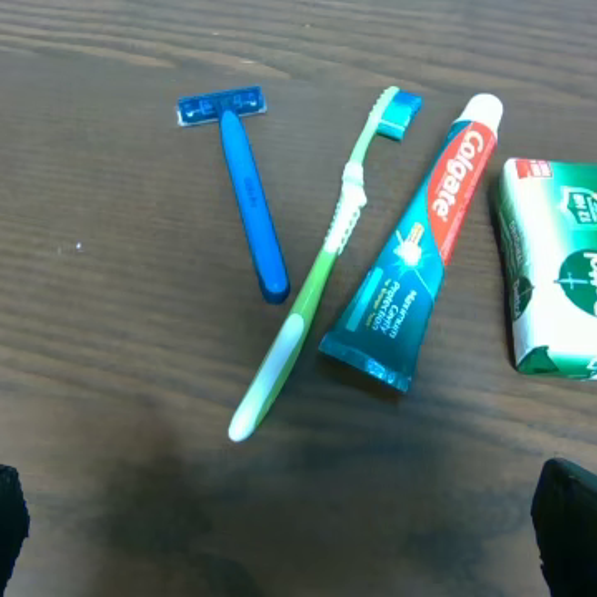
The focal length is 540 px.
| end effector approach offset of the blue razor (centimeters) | 19.7 |
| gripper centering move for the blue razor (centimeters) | 2.1 to the left / 4.2 up |
